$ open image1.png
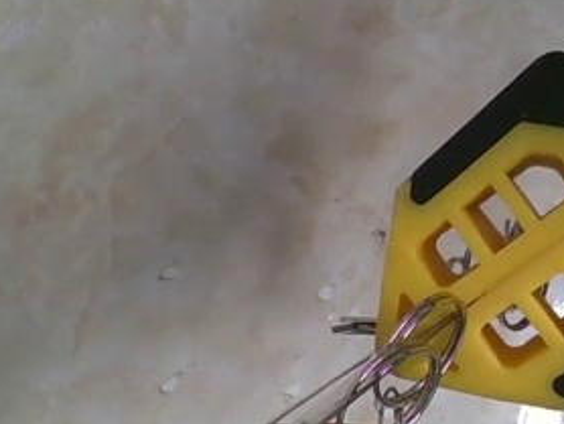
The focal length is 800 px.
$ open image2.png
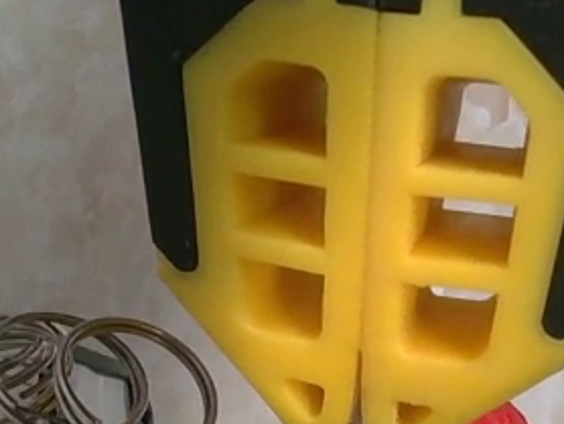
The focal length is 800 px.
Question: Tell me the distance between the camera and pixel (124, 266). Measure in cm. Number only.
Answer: 42.1

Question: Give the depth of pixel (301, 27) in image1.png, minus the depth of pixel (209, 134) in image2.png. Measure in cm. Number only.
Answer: 34.1

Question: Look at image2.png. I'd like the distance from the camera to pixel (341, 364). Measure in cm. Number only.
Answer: 9.5

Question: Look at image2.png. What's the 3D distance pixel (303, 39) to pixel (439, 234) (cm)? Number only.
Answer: 2.7

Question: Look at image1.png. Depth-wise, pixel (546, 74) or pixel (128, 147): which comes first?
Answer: pixel (546, 74)

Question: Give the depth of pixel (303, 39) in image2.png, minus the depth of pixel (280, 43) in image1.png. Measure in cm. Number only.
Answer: -34.5

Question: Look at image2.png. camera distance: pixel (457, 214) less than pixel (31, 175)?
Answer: yes

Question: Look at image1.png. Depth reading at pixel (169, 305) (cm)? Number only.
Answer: 37.0

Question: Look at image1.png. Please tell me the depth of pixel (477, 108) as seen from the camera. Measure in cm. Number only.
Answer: 41.7

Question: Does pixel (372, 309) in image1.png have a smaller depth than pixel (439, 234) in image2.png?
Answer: no

